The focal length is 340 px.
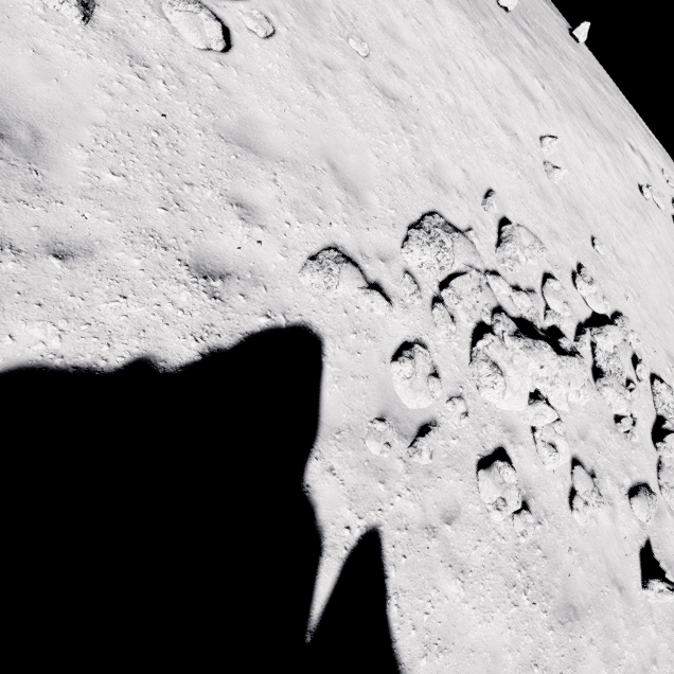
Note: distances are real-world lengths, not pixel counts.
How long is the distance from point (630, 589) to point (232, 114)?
11.2m

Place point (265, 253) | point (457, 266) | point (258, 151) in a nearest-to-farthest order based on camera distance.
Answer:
point (265, 253) → point (258, 151) → point (457, 266)

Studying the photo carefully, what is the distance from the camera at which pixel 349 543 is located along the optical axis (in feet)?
13.5

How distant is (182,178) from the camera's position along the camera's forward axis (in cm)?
433

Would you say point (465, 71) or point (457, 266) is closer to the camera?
point (457, 266)

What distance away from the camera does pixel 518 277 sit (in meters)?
7.81

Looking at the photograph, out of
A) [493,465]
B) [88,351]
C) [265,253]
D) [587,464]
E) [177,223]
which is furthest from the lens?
[587,464]

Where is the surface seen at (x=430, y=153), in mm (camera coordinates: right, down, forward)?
(2089, -4091, 7534)

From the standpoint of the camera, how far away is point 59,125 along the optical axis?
12.4 ft

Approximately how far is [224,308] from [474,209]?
248 inches

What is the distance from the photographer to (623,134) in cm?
1494

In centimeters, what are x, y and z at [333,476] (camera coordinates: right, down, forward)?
(-5, 174, 425)

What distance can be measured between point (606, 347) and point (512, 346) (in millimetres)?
3929

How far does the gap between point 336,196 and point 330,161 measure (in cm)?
71

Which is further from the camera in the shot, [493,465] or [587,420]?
[587,420]

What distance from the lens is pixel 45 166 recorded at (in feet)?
11.7

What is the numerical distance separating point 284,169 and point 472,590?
6.80m

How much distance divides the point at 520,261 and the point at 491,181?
241 cm

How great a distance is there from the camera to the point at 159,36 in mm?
4832

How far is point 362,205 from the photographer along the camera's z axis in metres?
5.90

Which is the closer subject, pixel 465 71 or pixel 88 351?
pixel 88 351

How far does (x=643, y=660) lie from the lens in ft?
20.9

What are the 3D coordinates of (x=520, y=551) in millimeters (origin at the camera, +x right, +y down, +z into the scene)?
(2990, 3489, 5521)
